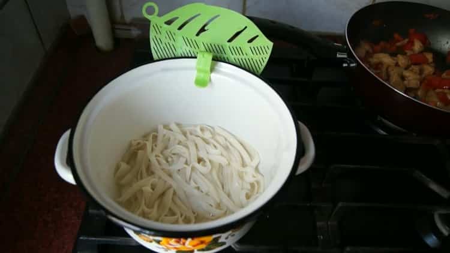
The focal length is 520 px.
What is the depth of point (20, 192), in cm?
64.0
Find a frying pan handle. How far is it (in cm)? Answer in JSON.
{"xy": [307, 42], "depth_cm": 68.4}
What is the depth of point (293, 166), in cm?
52.2
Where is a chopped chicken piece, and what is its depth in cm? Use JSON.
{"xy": [383, 59], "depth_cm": 71.7}
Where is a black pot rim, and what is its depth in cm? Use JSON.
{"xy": [198, 231], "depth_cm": 47.7}
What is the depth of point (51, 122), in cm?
71.9
